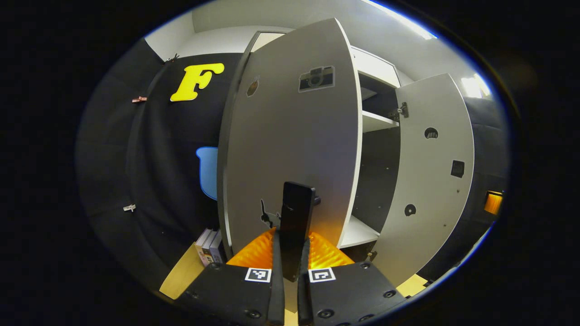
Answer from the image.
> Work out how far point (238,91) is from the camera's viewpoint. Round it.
26 centimeters
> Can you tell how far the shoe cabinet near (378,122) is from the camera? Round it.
39 centimeters
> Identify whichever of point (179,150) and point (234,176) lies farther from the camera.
Point (179,150)
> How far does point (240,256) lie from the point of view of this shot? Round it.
8 centimeters
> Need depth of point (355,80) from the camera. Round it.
11 centimeters
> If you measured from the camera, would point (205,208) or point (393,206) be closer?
Point (393,206)
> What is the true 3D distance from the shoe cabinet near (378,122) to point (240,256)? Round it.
49 centimeters
